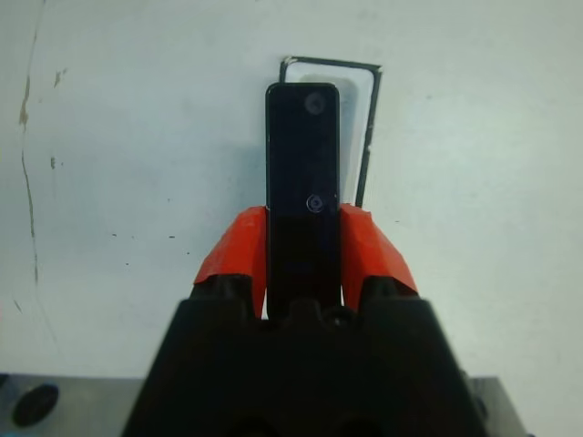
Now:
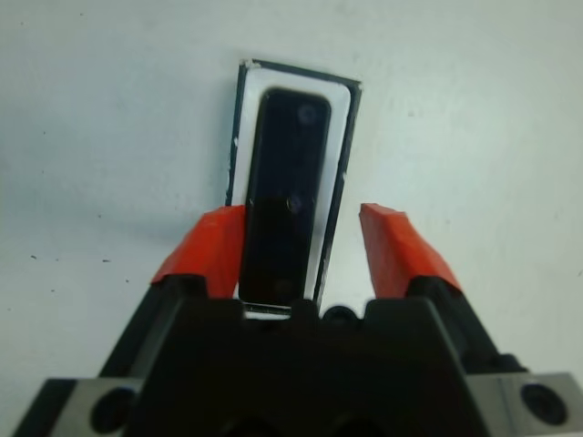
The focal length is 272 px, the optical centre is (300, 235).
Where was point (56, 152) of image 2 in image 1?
[135, 145]
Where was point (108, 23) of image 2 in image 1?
[178, 42]
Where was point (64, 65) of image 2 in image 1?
[144, 76]
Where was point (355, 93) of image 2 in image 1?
[376, 75]
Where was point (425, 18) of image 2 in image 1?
[434, 15]
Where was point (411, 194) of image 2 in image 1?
[433, 166]
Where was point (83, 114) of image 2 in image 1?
[158, 113]
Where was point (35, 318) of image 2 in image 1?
[110, 285]
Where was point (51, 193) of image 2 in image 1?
[130, 178]
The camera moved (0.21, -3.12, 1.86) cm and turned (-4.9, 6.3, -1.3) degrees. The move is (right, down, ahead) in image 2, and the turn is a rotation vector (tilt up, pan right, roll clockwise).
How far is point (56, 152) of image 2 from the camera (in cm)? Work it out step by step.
In image 1: (135, 145)
Lens distortion: small
Corrected for the turn = (135, 145) rotated by (4.9, -6.3, 1.3) degrees = (87, 105)
Disparity in y = 105 - 152 = -47 px
Pixels from centre = 105 - 235 = -130 px
Depth = (focal length × move down - pixels from centre × move ahead) / disparity = (272 × (-3.12) - (-130) × 1.86) / (-47) = (-848.64 - (-241.8)) / (-47) = -606.84 / (-47) = 12.9 cm
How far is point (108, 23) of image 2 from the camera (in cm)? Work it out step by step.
In image 1: (178, 42)
Lens distortion: too large to triangulate
Depth ≈ 11.9 cm
